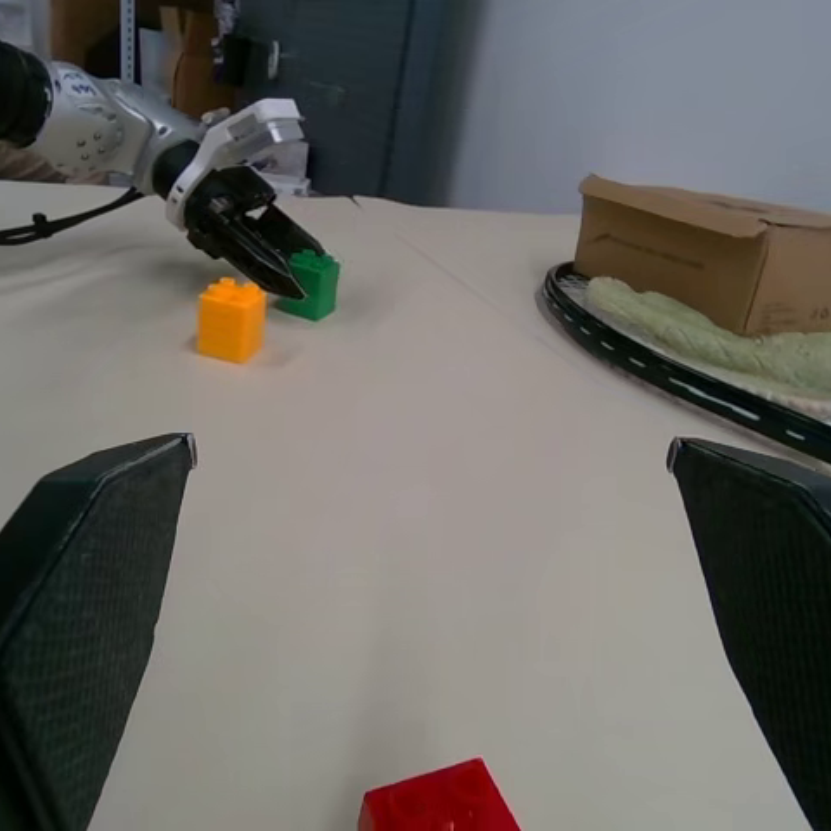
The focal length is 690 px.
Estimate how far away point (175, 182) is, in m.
0.443
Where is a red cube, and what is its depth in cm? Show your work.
Location: (456, 797)
Opposite edges: (367, 794), (499, 794)
Size in the image = 499 - 367 = 132 px
Real size ≈ 2.9 cm
Distance = focal length * real size / size in the image = 690 * 2.9 / 132 = 15.2 cm
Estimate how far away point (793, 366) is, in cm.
46.5
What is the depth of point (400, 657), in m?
0.221
